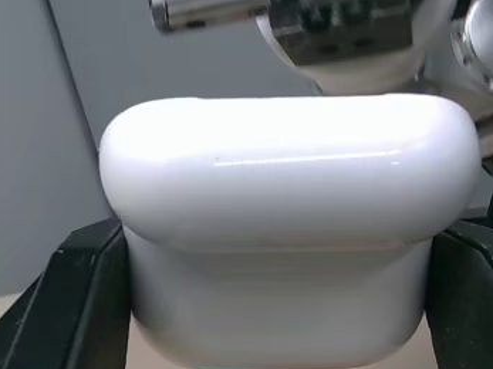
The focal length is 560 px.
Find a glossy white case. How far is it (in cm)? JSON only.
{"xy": [282, 217], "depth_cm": 7.4}
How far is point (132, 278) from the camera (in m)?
0.092
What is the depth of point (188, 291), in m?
0.089
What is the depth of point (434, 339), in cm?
9.0
